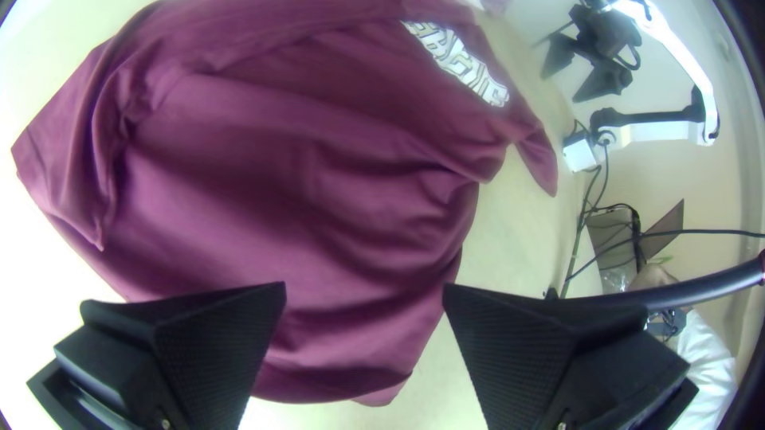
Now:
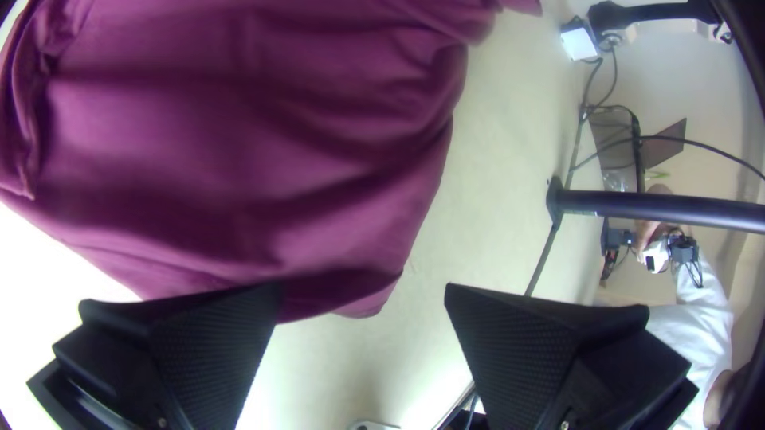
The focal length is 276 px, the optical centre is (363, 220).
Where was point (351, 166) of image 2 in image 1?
[380, 289]
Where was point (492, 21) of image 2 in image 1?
[502, 157]
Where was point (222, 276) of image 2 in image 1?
[269, 362]
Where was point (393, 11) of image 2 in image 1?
[421, 154]
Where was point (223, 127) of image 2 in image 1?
[286, 246]
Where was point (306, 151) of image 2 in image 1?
[348, 274]
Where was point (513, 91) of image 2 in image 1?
[516, 215]
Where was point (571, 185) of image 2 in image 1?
[567, 294]
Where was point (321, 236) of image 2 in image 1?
[353, 341]
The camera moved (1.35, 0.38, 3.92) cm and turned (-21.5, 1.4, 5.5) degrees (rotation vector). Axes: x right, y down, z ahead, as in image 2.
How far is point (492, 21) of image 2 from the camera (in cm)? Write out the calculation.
In image 1: (502, 157)
Lens distortion: too large to triangulate
Estimated depth ≈ 17.2 cm
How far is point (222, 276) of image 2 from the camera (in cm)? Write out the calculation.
In image 1: (269, 362)
Lens distortion: too large to triangulate
Estimated depth ≈ 11.3 cm
